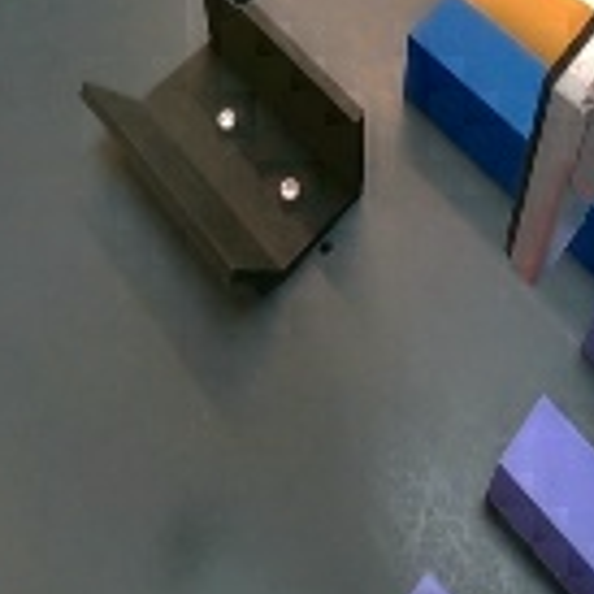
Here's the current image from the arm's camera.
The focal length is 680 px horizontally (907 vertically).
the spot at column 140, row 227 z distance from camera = 36 cm
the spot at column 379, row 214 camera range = 35 cm
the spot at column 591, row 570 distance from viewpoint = 25 cm
